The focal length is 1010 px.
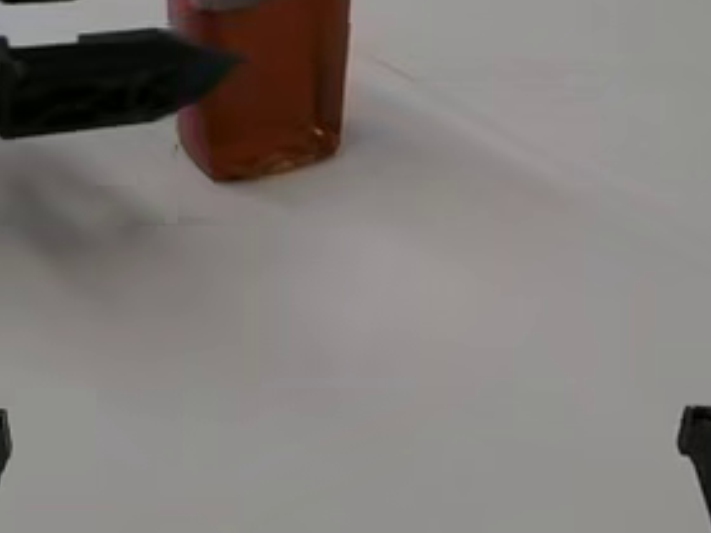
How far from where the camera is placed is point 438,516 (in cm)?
23.7

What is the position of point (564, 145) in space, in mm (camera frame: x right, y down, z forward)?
(78, -44, 393)

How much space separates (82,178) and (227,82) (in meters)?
0.07

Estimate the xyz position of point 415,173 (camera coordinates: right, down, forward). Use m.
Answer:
(0.021, -0.033, 0.370)

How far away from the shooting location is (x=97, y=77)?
0.29 metres

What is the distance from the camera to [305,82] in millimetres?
350

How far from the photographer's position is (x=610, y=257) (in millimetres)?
333

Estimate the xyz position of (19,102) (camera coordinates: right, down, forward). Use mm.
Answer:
(-97, -47, 284)

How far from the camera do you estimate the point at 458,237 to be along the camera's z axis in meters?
0.34

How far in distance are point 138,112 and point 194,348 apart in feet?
0.27

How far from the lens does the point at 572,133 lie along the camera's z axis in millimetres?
401

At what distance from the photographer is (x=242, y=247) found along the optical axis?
1.068 ft

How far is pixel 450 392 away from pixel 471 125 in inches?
6.11

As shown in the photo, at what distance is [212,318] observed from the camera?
294 mm

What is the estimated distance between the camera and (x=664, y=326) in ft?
1.00

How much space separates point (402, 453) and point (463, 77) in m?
0.22

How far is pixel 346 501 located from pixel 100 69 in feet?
0.48
